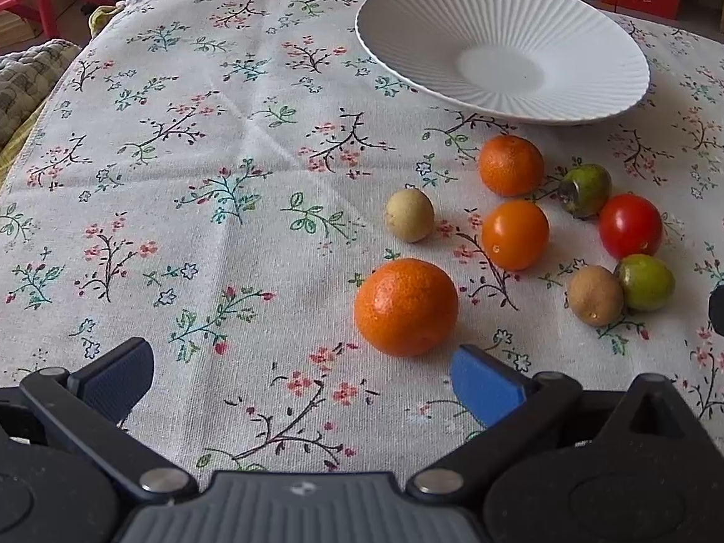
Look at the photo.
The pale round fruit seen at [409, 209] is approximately 0.025 m in width.
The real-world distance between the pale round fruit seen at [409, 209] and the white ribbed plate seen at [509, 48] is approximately 0.203 m.
